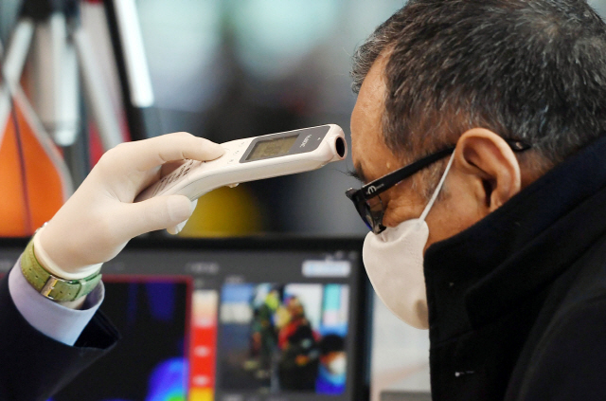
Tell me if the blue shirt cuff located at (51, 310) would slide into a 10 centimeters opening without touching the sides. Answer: Yes
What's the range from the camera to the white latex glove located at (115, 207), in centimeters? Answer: 76.8
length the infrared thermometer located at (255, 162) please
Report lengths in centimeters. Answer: 15.6
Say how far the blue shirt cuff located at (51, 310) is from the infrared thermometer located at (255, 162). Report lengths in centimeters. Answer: 21.1
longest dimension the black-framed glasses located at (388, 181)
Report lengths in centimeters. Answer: 13.4
